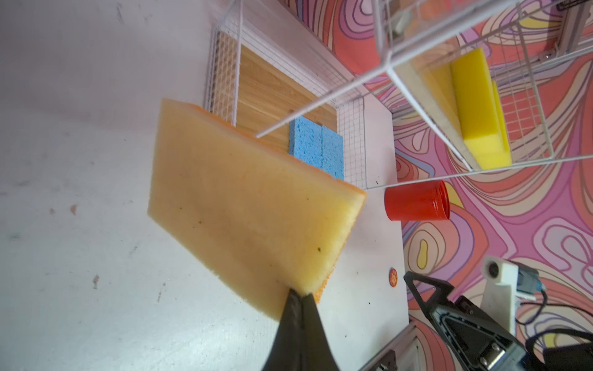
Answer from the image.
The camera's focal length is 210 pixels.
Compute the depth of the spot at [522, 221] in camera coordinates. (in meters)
Around 0.574m.
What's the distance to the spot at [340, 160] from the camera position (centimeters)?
Around 45.5cm.
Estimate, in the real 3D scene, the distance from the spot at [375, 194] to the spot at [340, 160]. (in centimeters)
Around 23.0cm.
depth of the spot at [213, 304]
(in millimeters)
Around 259mm.
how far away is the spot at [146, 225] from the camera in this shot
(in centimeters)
Around 22.1cm.
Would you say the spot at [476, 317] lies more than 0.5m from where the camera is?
No.
